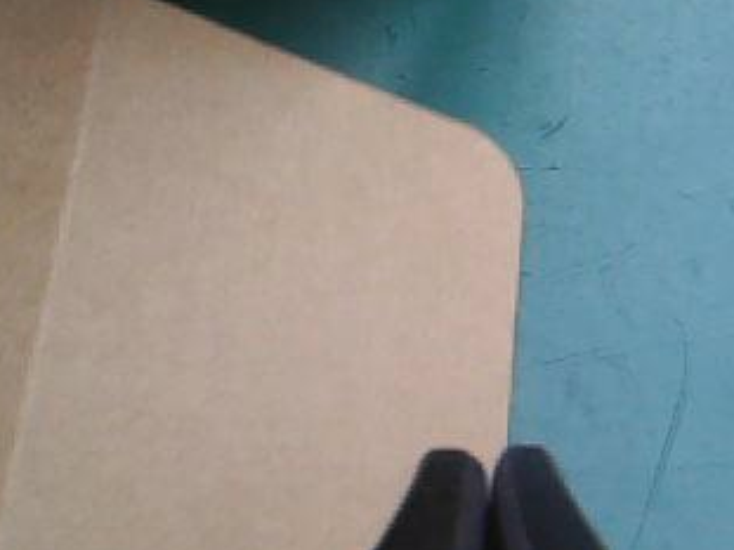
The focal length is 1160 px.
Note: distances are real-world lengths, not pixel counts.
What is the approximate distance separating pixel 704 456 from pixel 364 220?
0.292 ft

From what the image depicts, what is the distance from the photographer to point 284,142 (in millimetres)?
268

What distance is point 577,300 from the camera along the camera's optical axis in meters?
0.256

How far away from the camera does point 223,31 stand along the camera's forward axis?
279 mm

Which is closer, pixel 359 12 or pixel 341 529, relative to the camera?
pixel 341 529

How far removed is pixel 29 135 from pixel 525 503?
192mm

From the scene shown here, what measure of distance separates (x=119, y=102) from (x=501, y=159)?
88 millimetres

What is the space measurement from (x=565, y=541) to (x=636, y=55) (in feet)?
0.666

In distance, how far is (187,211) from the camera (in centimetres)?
26.0

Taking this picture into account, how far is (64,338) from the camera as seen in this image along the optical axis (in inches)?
9.79

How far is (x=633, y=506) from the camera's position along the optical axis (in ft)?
0.787

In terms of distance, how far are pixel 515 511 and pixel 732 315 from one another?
6.55 inches

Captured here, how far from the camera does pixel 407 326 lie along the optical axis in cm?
25.2

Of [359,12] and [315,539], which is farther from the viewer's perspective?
[359,12]

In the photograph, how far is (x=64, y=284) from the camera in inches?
9.97

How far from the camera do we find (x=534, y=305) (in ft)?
0.839

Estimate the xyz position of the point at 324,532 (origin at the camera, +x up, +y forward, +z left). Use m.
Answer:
(-0.051, 0.234, 0.008)

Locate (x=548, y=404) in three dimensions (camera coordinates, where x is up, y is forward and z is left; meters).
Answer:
(-0.028, 0.248, -0.039)

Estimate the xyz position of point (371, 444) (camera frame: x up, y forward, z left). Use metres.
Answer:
(-0.035, 0.240, -0.001)

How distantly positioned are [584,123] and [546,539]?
188 mm
